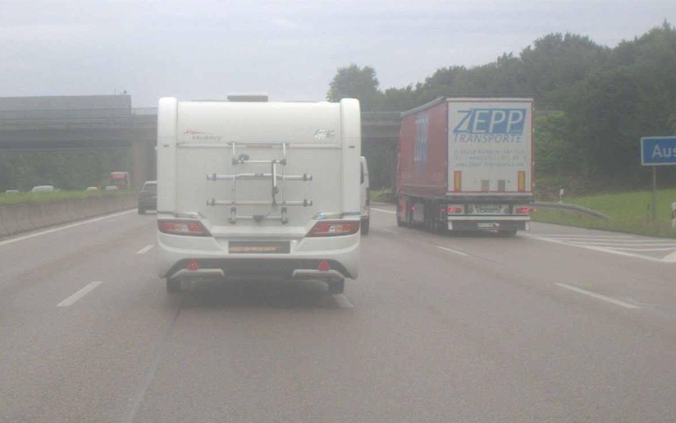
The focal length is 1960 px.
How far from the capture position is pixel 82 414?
1280 centimetres

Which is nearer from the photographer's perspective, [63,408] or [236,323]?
[63,408]

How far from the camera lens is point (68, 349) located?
1764cm

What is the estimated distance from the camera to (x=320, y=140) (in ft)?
72.7

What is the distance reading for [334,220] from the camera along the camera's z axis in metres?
22.1

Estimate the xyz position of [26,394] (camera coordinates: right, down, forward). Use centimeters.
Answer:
(-225, 131, 1405)

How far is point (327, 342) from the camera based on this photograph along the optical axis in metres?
19.0

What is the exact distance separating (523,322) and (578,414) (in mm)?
8918

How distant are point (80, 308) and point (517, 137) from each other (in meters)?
32.7

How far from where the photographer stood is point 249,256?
22033 mm

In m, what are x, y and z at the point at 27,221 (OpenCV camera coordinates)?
(-8.95, 0.30, 56.16)

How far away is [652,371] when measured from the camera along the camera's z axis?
16122 millimetres

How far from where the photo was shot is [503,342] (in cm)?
1905

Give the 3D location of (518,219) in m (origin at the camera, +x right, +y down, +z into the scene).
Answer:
(5.03, 0.22, 55.02)

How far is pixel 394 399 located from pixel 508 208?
41.2 metres

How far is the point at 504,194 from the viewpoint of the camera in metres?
54.8

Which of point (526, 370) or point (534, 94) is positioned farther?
point (534, 94)

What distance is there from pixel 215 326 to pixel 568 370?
259 inches

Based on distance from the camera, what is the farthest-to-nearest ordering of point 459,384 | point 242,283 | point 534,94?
point 534,94 → point 242,283 → point 459,384

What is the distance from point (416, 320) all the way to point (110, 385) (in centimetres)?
755

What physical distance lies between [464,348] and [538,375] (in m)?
2.56

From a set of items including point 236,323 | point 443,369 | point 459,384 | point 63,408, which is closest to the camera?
point 63,408

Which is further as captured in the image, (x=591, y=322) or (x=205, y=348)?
(x=591, y=322)
